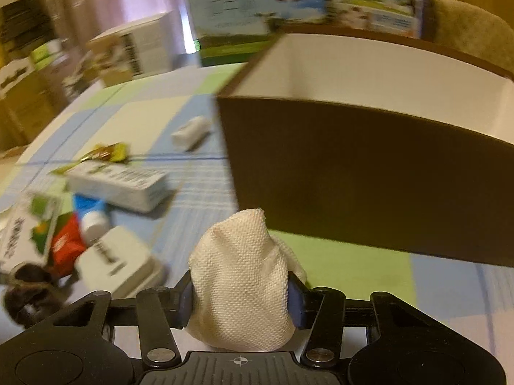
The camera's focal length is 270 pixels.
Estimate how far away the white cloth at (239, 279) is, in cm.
12.1
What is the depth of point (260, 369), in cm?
5.3
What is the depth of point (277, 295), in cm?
11.6
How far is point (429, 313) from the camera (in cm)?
15.7
